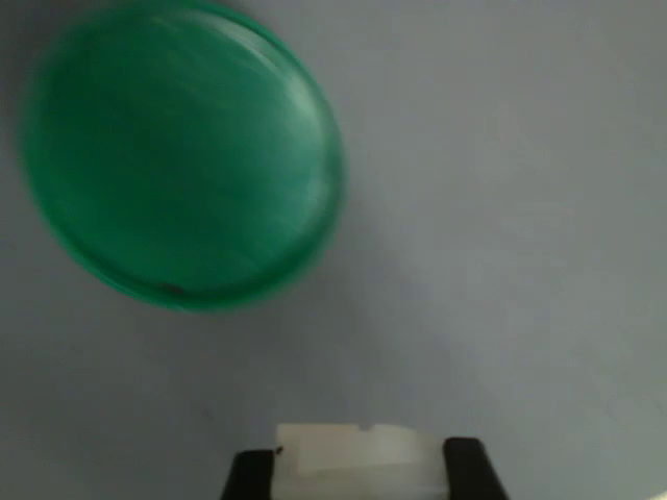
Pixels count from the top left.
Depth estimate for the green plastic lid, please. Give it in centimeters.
18.1
